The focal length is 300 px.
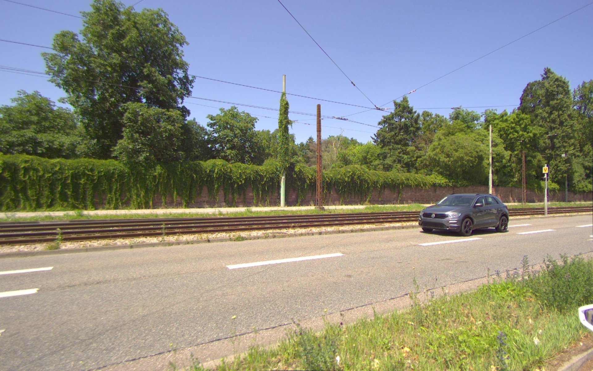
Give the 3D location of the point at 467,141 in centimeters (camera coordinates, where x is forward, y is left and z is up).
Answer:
(3727, -2065, 541)

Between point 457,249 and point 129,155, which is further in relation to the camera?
point 129,155

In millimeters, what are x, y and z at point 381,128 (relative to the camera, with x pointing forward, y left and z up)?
(58030, -15818, 10904)

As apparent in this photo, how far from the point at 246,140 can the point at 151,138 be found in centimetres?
985

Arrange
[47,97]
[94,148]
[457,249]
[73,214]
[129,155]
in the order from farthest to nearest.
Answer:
[47,97] → [94,148] → [129,155] → [73,214] → [457,249]

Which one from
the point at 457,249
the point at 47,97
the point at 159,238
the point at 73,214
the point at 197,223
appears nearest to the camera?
the point at 457,249

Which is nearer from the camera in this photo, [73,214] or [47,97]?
[73,214]

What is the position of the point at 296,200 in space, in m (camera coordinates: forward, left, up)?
(25.81, 0.21, -1.04)

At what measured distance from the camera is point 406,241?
905 cm

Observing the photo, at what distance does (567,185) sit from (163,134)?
70.0 metres

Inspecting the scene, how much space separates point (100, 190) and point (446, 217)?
19091 millimetres

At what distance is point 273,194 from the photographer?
24888mm

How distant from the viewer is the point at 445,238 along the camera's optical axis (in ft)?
32.1

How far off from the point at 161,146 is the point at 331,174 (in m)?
14.3

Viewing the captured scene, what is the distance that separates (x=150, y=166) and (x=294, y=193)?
444 inches

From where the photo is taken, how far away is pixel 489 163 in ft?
140

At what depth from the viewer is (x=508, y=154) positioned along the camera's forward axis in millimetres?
50319

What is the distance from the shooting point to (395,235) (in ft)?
34.2

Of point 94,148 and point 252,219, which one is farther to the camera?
point 94,148

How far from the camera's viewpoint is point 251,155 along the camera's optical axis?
93.3ft

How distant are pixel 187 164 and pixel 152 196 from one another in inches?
120

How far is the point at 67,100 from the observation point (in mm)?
21254

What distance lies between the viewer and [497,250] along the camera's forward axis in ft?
25.2
